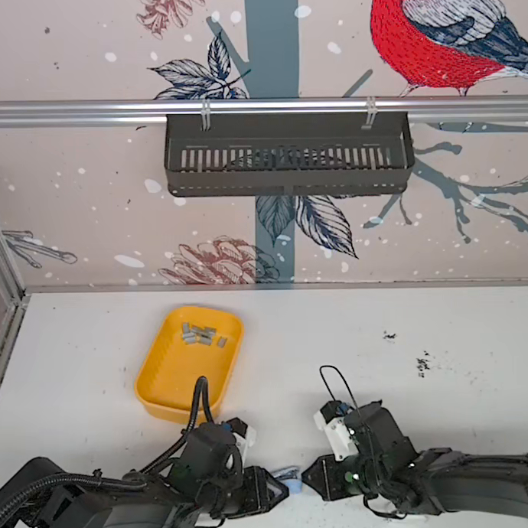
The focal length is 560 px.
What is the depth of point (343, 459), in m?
0.849
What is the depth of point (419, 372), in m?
1.089
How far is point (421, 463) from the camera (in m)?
0.716
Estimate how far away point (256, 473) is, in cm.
81.5
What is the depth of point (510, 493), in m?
0.551
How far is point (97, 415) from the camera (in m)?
1.025
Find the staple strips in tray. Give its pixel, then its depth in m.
(190, 334), 1.147 m
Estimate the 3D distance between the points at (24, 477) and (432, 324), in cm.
89.2
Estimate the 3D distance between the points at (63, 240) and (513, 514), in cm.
99.3
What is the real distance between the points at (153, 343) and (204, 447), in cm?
39.4
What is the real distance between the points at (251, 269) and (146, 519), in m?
0.730
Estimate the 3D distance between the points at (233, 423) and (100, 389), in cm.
33.1
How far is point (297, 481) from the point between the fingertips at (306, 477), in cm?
1.8
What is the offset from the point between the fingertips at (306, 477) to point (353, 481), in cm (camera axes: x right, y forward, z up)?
5.6, -12.0, 2.5
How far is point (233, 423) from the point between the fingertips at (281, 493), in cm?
14.2
